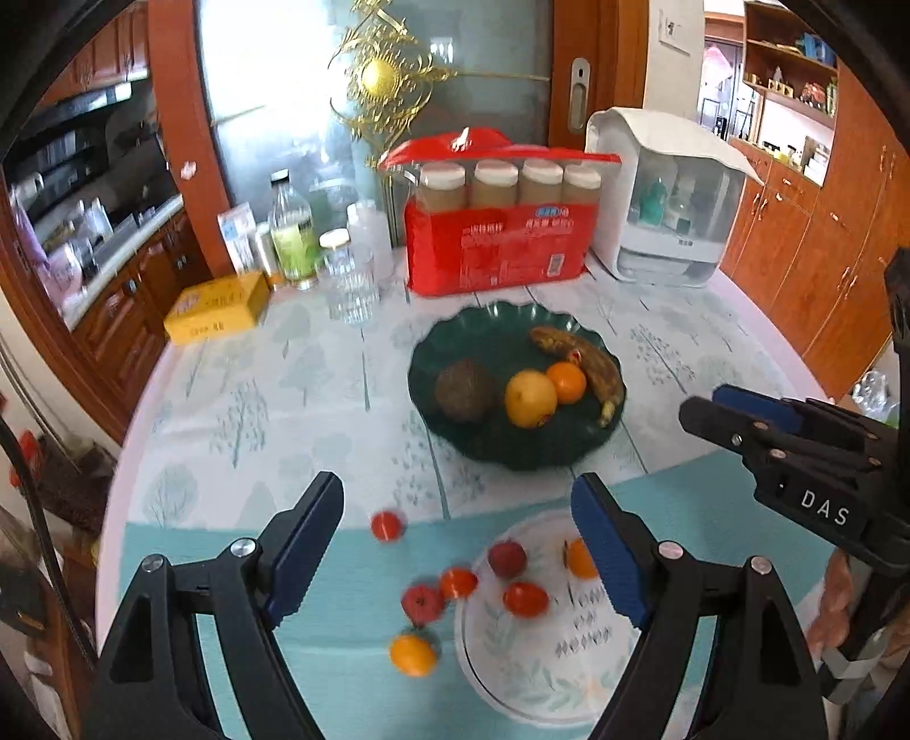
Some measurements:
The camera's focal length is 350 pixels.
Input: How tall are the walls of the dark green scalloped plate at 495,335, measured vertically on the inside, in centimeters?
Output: 1.8
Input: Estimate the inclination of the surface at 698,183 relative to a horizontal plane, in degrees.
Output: 85
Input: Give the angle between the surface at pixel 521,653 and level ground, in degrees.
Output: 0
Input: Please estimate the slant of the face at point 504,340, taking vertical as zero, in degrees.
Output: 85
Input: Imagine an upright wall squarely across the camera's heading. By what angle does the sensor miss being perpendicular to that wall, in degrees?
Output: 42
